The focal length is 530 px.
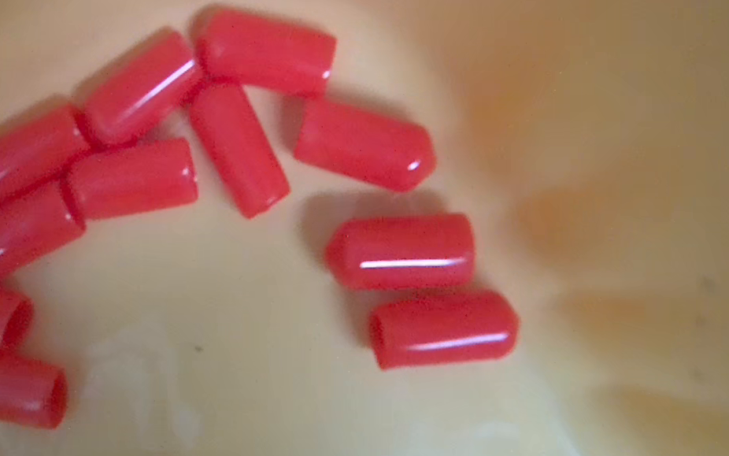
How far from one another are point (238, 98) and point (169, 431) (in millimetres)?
60

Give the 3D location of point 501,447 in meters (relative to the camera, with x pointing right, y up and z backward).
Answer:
(0.022, -0.037, -0.103)

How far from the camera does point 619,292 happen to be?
3.24 inches

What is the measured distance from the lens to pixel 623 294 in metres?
0.08

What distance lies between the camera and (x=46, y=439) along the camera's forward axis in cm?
8.9

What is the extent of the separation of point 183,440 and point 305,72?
6.7cm

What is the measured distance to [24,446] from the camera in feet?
0.29

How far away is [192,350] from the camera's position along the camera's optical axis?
95 millimetres

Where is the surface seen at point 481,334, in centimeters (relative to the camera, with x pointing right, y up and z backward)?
(1.7, -1.7, -9.5)

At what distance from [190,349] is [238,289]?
1.4 centimetres

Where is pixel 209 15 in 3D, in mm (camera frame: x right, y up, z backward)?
(-28, 35, -91)

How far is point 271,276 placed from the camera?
0.322 ft

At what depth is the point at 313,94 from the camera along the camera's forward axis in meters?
0.10

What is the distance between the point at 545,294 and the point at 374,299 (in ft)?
0.09

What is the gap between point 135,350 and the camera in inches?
3.67

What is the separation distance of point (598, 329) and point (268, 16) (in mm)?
70

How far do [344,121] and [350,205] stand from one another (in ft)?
0.05

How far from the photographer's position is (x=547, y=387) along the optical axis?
10.3cm
